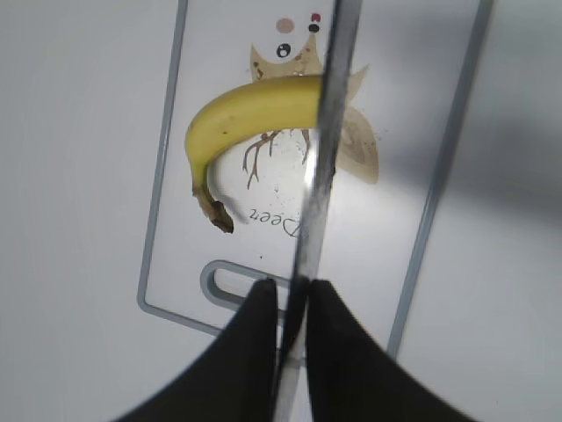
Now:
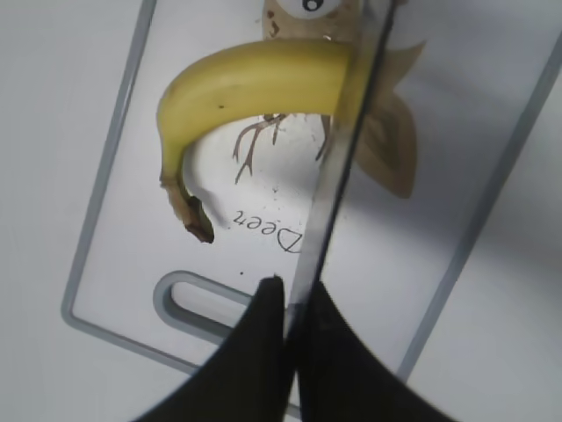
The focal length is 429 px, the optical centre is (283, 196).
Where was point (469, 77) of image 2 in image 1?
[406, 86]
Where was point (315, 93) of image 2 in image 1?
[286, 114]
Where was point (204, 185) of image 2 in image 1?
[225, 193]
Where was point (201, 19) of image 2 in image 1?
[210, 75]
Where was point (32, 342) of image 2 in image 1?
[119, 326]
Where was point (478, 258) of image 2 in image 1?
[441, 225]
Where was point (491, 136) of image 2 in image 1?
[431, 128]
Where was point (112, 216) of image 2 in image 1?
[165, 224]
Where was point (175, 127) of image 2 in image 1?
[197, 152]
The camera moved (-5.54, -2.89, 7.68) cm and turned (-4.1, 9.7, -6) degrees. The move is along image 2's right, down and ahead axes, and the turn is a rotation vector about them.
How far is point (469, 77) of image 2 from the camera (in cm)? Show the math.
Match in image 1: (406, 86)
Lens distortion: small
With the camera's turn undone = (406, 86) rotated by (4.1, -9.7, 6) degrees = (344, 67)
Shift in x = 344 - 469 = -125 px
Pixels from centre = 344 - 283 = 61 px
Depth = (focal length * move right - pixels from centre * move ahead) / shift = (429 * (-5.54) - 61 * 7.68) / (-125) = (-2376.66 - 468.48) / (-125) = -2845.14 / (-125) = 22.8 cm
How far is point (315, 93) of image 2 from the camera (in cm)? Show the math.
Match in image 1: (286, 114)
Lens distortion: small
With the camera's turn undone = (286, 114) rotated by (4.1, -9.7, 6) degrees = (223, 77)
Shift in x = 223 - 315 = -92 px
Pixels from centre = 223 - 283 = -60 px
Depth = (focal length * move right - pixels from centre * move ahead) / shift = (429 * (-5.54) - (-60) * 7.68) / (-92) = (-2376.66 - (-460.8)) / (-92) = -1915.86 / (-92) = 20.8 cm
